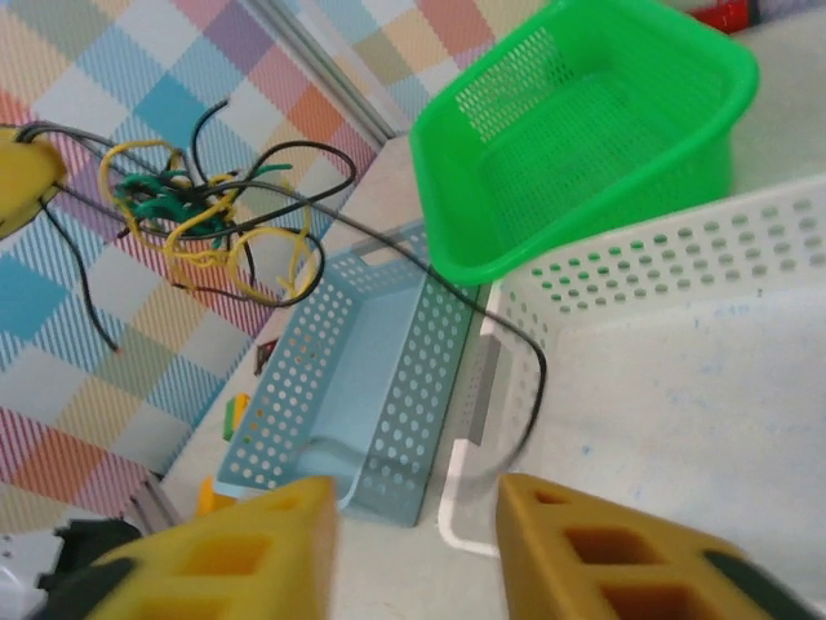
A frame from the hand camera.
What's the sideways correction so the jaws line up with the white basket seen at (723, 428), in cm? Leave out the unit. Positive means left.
-18.9
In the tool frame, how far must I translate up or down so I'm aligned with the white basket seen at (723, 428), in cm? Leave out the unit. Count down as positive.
12.5
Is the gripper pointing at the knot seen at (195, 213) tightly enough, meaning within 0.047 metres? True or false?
false
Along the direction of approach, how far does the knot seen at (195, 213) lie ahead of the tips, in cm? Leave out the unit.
19.3
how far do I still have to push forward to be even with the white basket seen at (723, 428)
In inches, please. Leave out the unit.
6.9
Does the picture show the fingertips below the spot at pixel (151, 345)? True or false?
true
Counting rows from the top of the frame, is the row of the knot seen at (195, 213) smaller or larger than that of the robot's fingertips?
smaller
